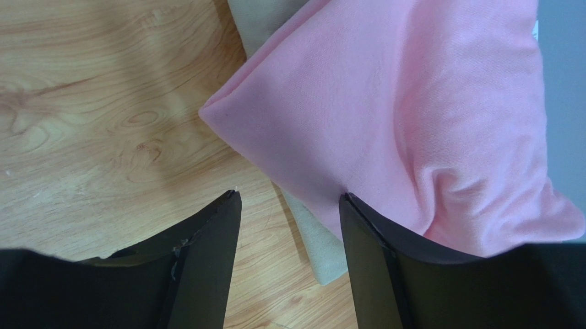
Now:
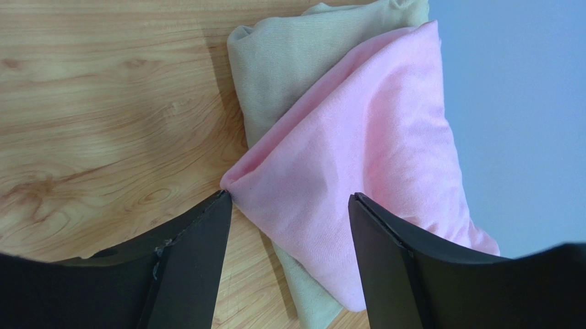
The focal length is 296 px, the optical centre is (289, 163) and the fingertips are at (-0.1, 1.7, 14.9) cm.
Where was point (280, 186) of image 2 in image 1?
[266, 116]
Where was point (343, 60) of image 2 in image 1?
out of view
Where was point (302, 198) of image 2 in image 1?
[297, 133]
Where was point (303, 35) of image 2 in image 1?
out of view
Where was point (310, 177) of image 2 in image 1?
[307, 106]
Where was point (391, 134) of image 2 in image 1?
[434, 55]
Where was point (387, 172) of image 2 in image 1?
[423, 107]
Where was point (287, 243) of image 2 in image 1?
[289, 185]
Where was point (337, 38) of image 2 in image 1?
out of view
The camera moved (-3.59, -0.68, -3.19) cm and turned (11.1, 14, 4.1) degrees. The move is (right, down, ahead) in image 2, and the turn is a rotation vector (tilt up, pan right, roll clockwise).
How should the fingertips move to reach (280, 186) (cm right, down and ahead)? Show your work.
Same point in image 1: (266, 116)
Lens distortion: small
Corrected for the turn = (266, 116) rotated by (-11.1, -14, -4.1) degrees = (189, 178)
Shift in x = 189 - 280 = -91 px
Pixels from centre = 189 - 289 = -100 px
Depth = (focal length * move right - pixels from centre * move ahead) / shift = (296 * (-3.59) - (-100) * (-3.19)) / (-91) = (-1062.64 - 319) / (-91) = -1381.64 / (-91) = 15.2 cm
Right of the camera = (x - centre x) * depth / focal length = (280 - 289) * 15.2 / 296 = -0.5 cm
Down from the camera = (y - centre y) * depth / focal length = (186 - 163) * 15.2 / 296 = 1.2 cm
Offset = (right, down, depth) - fingertips = (-0.5, 1.2, 15.2) - (-0.1, 1.7, 14.9) = (-0.4, -0.5, 0.3) cm
Is that point where the fingertips would close? maybe
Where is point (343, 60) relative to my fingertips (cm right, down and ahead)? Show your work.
Same point in image 1: out of view, so can't triangulate
Estimated depth ~ 18.0 cm
Right of the camera = (x - centre x) * depth / focal length = (343 - 289) * 18.0 / 296 = 3.3 cm
Down from the camera = (y - centre y) * depth / focal length = (60 - 163) * 18.0 / 296 = -6.3 cm
Offset = (right, down, depth) - fingertips = (3.3, -6.3, 18.0) - (-0.1, 1.7, 14.9) = (3.4, -8.0, 3.1) cm
Is that point where the fingertips would close? no
